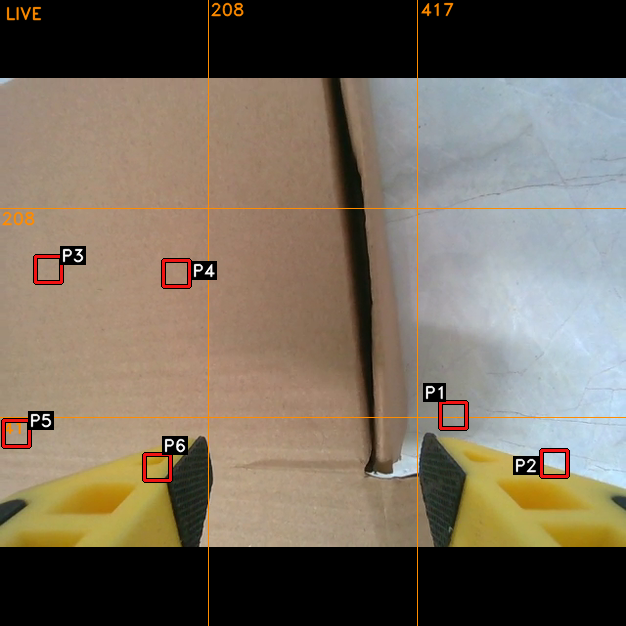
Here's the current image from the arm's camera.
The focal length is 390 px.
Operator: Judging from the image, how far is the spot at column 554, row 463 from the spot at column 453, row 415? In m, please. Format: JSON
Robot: {"answer_m": 0.041}
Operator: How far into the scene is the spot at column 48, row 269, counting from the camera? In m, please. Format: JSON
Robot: {"answer_m": 0.224}
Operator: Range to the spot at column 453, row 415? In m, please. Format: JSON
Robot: {"answer_m": 0.163}
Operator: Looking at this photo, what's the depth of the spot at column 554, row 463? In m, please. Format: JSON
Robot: {"answer_m": 0.151}
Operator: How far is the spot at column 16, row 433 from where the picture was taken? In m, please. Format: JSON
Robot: {"answer_m": 0.254}
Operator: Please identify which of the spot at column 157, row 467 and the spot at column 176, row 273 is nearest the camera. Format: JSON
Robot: {"answer": "spot at column 157, row 467"}
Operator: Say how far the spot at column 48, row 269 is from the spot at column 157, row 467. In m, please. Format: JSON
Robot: {"answer_m": 0.202}
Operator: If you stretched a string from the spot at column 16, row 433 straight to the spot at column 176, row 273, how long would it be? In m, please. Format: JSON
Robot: {"answer_m": 0.174}
